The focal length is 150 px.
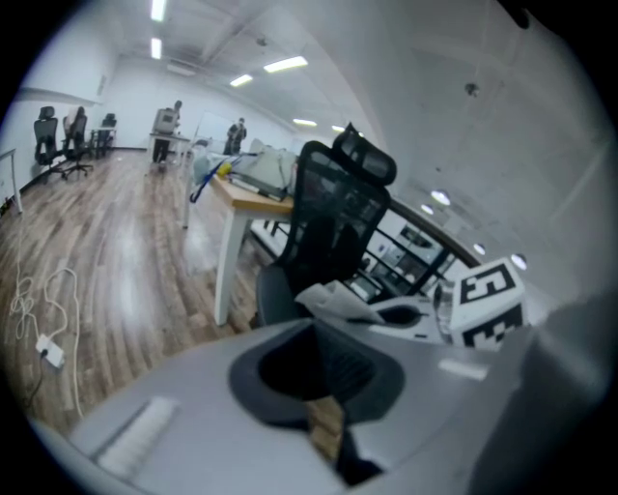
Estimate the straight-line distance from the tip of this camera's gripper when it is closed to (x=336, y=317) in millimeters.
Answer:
87

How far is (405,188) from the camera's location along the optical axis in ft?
15.617

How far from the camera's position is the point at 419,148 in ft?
8.830

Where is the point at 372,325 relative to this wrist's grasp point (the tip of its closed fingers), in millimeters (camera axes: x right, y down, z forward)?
(67, 39, 43)

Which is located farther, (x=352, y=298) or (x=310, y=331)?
(x=352, y=298)

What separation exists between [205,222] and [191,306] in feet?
3.529

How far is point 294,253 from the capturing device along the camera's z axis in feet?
1.851

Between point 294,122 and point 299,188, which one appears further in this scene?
point 294,122

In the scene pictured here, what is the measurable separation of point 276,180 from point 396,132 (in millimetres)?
3033

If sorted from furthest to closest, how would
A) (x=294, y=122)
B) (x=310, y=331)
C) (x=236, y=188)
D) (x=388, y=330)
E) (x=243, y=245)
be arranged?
(x=294, y=122), (x=243, y=245), (x=236, y=188), (x=388, y=330), (x=310, y=331)

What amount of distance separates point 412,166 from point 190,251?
17.872ft

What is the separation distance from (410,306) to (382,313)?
0.039 meters

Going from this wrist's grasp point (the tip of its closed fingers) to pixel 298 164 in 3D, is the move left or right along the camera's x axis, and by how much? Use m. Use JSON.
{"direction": "left", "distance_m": 0.045}

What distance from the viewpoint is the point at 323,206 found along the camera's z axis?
54.8cm

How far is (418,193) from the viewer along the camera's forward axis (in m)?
4.442

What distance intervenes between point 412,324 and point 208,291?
1.083 m

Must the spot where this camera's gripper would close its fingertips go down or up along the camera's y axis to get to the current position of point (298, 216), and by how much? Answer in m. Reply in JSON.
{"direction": "up", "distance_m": 0.169}

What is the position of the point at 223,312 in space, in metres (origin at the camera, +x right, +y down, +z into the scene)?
(-0.438, 0.331, 0.638)

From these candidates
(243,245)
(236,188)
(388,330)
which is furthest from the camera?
(243,245)

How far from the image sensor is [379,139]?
231.2cm

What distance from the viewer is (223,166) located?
0.466 meters

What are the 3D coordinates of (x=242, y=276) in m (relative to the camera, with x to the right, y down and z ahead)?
(-0.537, 0.234, 1.092)

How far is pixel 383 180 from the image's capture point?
0.605 metres

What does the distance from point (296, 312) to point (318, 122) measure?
6039mm

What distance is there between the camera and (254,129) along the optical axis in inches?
159.11

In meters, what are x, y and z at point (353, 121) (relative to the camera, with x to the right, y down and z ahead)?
(1.286, -3.685, 3.315)

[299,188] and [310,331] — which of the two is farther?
[299,188]
